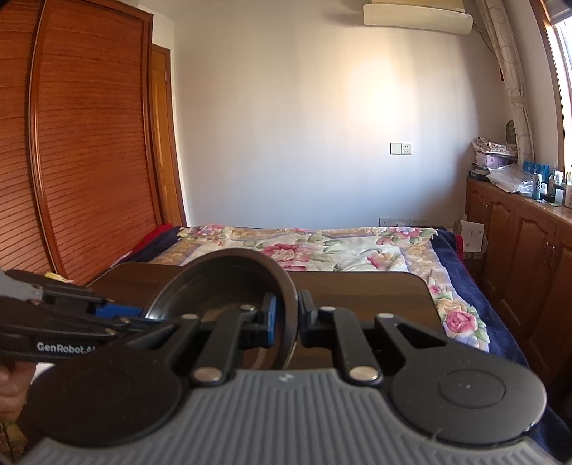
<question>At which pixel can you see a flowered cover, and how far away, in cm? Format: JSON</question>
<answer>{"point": [321, 247], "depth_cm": 125.4}</answer>
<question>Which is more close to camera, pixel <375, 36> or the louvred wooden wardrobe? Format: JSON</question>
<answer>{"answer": "louvred wooden wardrobe"}</answer>
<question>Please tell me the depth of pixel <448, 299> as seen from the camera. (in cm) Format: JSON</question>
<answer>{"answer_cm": 73.6}</answer>
